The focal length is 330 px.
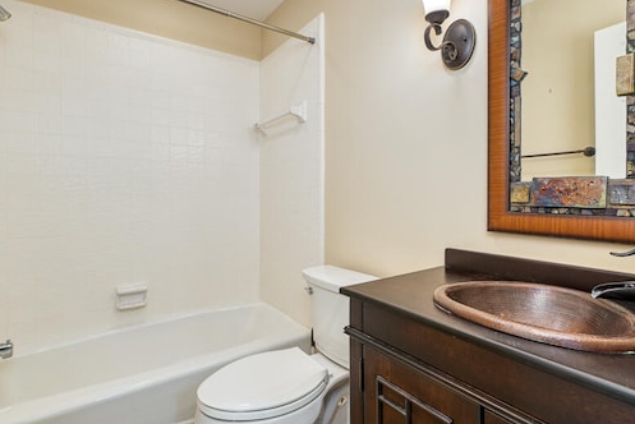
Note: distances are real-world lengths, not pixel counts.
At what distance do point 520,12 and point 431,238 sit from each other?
2.53ft

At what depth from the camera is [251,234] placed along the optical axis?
2.48 m

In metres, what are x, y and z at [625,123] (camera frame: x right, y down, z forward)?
(0.73, -0.21, 0.80)

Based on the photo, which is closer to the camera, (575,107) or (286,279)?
(575,107)

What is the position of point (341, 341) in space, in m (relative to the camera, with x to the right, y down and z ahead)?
(0.10, 0.55, 1.45)

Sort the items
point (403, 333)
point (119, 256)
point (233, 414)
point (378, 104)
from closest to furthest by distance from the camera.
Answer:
point (403, 333) < point (233, 414) < point (378, 104) < point (119, 256)

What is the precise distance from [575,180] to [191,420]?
5.71 feet

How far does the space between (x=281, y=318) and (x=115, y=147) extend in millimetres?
1474

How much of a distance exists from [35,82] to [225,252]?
1.46 meters

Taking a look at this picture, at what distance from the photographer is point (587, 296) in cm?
79

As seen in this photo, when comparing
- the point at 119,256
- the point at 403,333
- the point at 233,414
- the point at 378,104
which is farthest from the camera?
the point at 119,256

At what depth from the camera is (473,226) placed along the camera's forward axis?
44.6 inches

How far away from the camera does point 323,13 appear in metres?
1.77

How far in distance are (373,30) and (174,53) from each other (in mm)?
1356

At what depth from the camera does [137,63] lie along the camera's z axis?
1.99m

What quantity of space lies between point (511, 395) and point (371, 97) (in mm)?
1235

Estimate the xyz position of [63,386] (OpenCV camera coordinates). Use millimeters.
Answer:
(-1340, 913, 1769)

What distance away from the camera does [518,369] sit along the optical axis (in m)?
0.59

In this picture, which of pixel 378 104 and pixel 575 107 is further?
pixel 378 104

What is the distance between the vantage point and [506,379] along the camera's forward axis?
0.60 m

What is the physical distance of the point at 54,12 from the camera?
1.75 m

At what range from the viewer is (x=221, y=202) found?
7.69 feet

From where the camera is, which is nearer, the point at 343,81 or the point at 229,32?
the point at 343,81
